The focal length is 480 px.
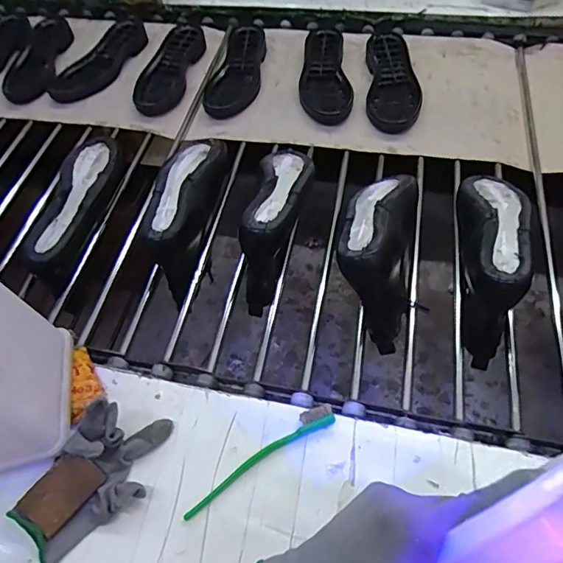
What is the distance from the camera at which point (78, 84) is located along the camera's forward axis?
0.959 metres

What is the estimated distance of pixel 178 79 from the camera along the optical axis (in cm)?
93.1

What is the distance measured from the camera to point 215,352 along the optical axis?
0.606 metres

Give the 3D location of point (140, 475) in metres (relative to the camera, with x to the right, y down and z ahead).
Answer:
(-0.142, 0.195, 0.486)

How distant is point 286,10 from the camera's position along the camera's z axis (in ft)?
3.378

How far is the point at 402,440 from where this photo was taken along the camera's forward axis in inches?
19.30

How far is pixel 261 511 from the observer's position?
0.460 metres

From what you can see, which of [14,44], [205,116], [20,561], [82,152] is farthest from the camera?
[14,44]

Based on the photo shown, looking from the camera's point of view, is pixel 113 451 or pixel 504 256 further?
pixel 504 256

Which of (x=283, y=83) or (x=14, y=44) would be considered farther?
(x=14, y=44)

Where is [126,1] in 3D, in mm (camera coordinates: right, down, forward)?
(-343, -621, 1070)

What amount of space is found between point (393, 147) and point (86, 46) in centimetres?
70.4

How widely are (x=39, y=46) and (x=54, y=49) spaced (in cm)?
3.2

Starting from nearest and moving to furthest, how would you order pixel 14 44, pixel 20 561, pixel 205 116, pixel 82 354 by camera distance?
pixel 20 561 < pixel 82 354 < pixel 205 116 < pixel 14 44

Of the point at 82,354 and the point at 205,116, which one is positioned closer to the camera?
the point at 82,354

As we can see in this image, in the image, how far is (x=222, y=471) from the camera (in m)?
0.482

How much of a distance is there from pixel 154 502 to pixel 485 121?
2.459 ft

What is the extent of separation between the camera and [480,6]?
96.5 centimetres

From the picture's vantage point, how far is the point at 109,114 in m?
0.904

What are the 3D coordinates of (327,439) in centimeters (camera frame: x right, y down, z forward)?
(4.7, 16.1, 49.3)

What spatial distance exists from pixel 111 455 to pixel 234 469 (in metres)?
0.125

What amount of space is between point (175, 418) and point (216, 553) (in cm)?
13.8

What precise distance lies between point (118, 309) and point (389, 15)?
80.5cm
